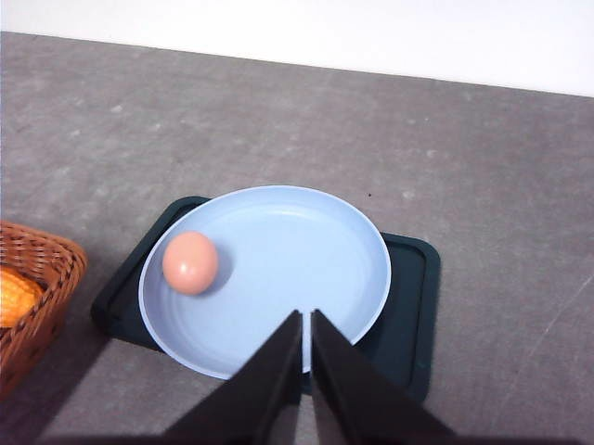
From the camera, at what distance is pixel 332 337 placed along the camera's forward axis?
0.337 ft

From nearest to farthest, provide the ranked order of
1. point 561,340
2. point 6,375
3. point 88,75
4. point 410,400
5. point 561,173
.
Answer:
point 410,400
point 6,375
point 561,340
point 561,173
point 88,75

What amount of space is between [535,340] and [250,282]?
8.96 inches

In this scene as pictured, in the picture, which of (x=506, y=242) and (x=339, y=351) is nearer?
(x=339, y=351)

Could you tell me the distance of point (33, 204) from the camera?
1.441ft

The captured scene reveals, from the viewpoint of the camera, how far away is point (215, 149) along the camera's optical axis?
0.508 m

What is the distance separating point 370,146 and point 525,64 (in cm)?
27.4

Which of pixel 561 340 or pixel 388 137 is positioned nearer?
pixel 561 340

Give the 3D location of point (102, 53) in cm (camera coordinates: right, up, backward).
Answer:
(-34.3, 28.5, -71.5)

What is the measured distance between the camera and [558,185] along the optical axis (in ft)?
1.483

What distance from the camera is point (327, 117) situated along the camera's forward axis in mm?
560

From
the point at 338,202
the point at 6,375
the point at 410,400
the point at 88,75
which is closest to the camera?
the point at 410,400

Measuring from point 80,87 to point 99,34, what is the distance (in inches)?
7.06

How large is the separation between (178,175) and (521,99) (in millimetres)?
471

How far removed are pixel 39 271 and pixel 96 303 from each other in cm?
5.0

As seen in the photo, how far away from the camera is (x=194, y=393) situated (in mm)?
294

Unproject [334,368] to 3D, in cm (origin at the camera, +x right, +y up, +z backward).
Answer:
(0.6, -3.0, -8.7)

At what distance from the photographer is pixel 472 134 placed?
52.4 cm

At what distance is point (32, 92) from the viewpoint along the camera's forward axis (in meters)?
0.618

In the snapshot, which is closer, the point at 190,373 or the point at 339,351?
the point at 339,351

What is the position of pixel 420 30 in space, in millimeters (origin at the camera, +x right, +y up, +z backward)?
(163, 271, -596)

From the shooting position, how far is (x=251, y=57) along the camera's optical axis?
2.277ft

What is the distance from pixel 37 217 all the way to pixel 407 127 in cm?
43.3
